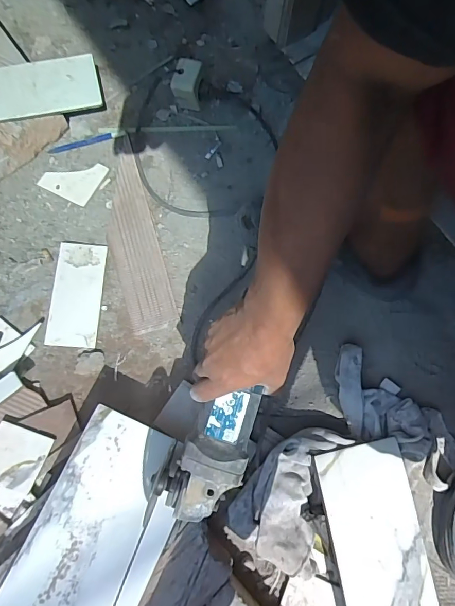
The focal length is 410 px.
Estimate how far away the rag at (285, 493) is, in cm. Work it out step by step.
Edges: (321, 428), (278, 570)
True size parallel to the image plane ≈ 19.5 cm
Size in the image = √((321 - 278)² + (570 - 428)²) = 148 px
Distance = focal length × true size / size in the image = 410 × 19.5 / 148 = 54.0 cm
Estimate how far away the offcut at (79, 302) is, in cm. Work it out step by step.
Edges: (83, 243), (69, 347)
True size parallel to the image plane ≈ 16.3 cm
Size in the image = √((83 - 69)² + (347 - 243)²) = 105 px
Distance = focal length × true size / size in the image = 410 × 16.3 / 105 = 63.6 cm
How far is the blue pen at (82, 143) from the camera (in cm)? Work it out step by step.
Edges: (48, 152), (125, 132)
True size parallel to the image plane ≈ 13.6 cm
Size in the image = √((125 - 48)² + (152 - 132)²) = 80 px
Distance = focal length × true size / size in the image = 410 × 13.6 / 80 = 69.7 cm
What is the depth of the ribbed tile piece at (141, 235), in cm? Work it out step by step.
Edges: (120, 155), (166, 327)
True size parallel to the image plane ≈ 28.8 cm
Size in the image = √((166 - 120)² + (327 - 155)²) = 178 px
Distance = focal length × true size / size in the image = 410 × 28.8 / 178 = 66.3 cm
